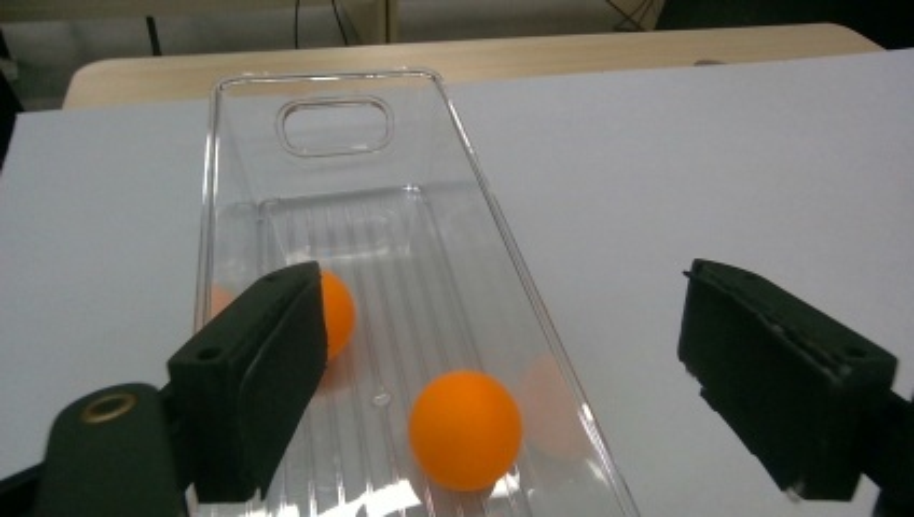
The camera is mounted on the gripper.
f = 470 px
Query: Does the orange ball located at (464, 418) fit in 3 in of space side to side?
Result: yep
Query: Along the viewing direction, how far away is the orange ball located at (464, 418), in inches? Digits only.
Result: 6.2
